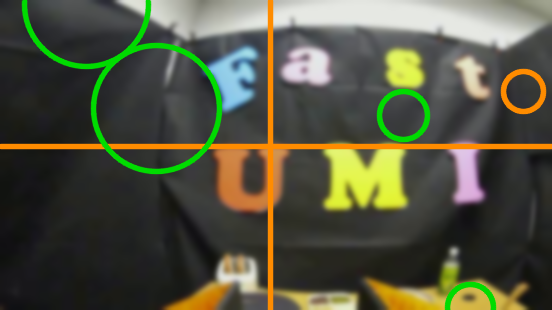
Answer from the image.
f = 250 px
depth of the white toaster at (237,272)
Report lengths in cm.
approximately 67.3 cm

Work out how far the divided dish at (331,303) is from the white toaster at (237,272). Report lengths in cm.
approximately 32.2 cm

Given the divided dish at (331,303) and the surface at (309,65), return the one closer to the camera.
the divided dish at (331,303)

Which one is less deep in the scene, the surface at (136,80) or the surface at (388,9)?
the surface at (136,80)

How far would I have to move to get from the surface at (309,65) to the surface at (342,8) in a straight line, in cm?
approximately 56.0 cm

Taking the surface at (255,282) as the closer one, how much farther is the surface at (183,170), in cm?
approximately 38.3 cm

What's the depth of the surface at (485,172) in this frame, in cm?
approximately 75.6 cm

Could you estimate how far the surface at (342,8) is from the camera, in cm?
approximately 115.4 cm

